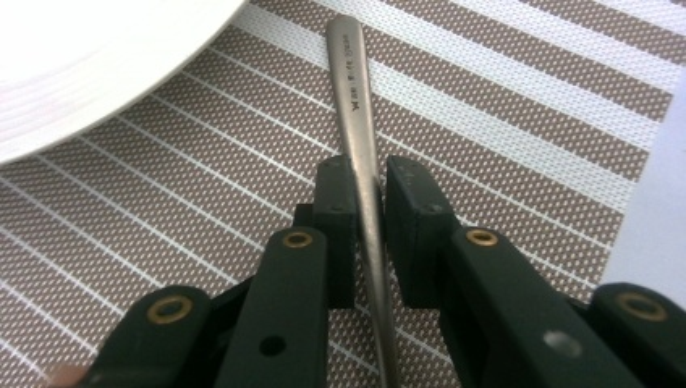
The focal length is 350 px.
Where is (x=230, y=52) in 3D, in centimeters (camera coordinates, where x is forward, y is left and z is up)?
(12.5, 4.0, 5.0)

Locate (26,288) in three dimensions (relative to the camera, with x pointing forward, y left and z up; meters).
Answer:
(0.109, 0.098, -0.030)

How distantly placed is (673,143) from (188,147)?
156 millimetres

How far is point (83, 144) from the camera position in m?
0.119

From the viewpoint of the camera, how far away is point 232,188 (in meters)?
0.113

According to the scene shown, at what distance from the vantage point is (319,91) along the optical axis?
120mm

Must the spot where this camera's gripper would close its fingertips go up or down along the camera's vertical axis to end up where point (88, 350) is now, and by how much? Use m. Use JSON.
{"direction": "down", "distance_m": 0.040}

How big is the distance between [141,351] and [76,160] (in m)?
0.103

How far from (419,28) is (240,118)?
7.0 centimetres

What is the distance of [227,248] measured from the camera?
109mm

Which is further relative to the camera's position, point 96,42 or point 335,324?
point 96,42

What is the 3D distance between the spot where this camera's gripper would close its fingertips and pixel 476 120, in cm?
4.7

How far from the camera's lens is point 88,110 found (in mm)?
83

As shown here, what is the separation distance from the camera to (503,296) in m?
0.048

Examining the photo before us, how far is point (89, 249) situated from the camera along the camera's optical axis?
111mm

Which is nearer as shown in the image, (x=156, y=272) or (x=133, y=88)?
(x=133, y=88)

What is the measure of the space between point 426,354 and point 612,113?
0.097m

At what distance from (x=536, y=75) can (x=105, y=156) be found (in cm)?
14.8

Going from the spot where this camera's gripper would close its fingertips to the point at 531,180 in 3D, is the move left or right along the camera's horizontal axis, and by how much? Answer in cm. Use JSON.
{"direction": "right", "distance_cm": 5.0}

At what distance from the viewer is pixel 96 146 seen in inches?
4.68

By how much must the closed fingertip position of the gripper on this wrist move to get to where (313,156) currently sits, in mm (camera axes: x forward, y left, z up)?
(2, 18, 19)

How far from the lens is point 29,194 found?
0.381 feet

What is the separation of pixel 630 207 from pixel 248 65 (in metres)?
0.132

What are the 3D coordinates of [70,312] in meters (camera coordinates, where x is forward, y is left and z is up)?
(0.107, 0.083, -0.036)
